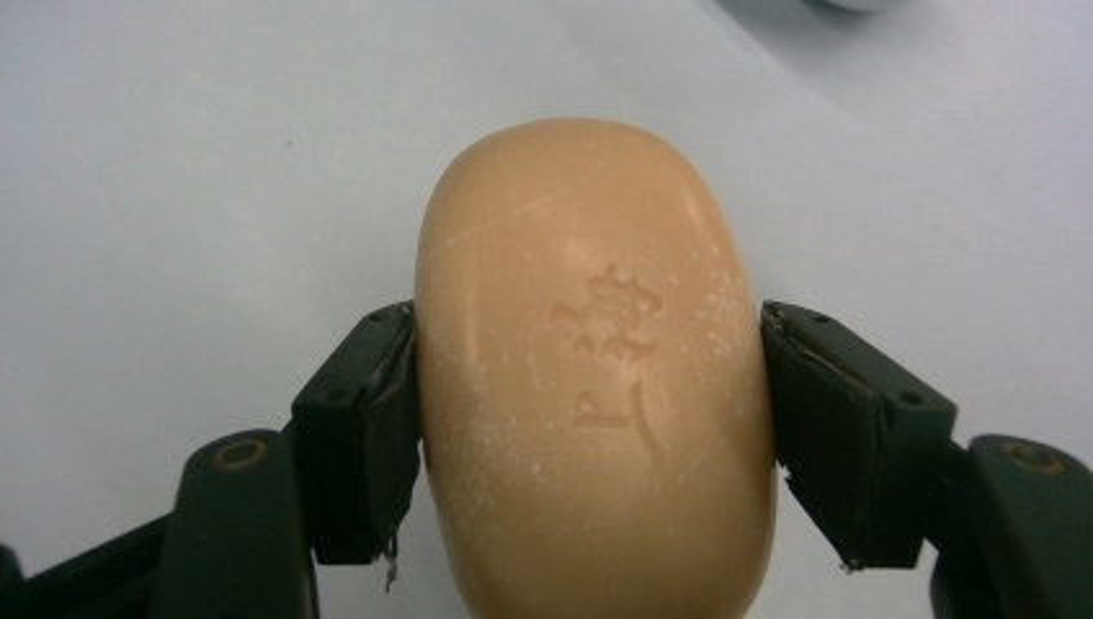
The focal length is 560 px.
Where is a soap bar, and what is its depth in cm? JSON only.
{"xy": [596, 406], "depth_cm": 7.5}
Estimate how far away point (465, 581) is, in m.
0.08
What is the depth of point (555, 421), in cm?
7.5
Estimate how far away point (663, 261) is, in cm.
8.3
